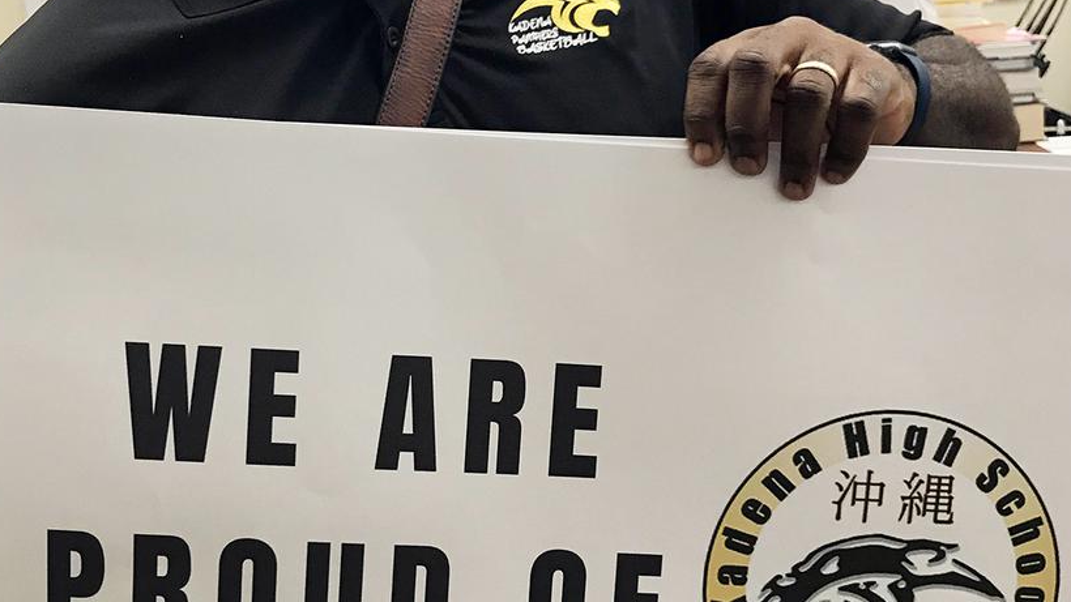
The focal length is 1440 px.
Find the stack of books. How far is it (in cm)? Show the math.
Location: (1015, 71)
Endpoints: (994, 24), (1042, 137)
Size in pixels = sqrt((1042 - 994)^2 + (137 - 24)^2) = 123 px
True size ≈ 23.0 cm
Distance from the camera = focal length * true size / size in pixels = 1440 * 23.0 / 123 = 269.3 cm
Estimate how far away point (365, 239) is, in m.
1.09
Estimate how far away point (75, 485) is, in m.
1.10
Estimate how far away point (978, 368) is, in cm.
108.6
